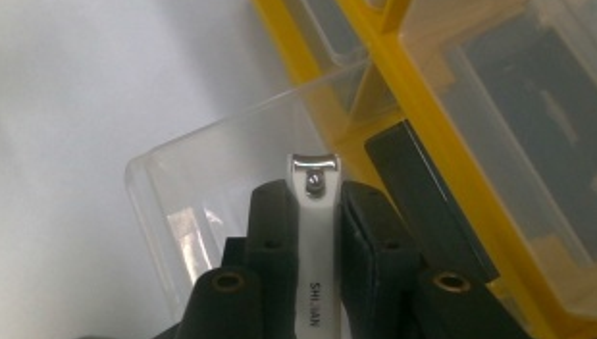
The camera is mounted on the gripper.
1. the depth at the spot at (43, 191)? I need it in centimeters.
25.9 cm.
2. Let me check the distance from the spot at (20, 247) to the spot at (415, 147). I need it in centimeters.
24.8 cm.
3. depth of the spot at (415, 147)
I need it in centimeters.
24.7 cm.
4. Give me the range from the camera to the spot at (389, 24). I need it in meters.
0.156 m.
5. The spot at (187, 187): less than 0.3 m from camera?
Yep.
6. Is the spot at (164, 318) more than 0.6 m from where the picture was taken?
Nope.
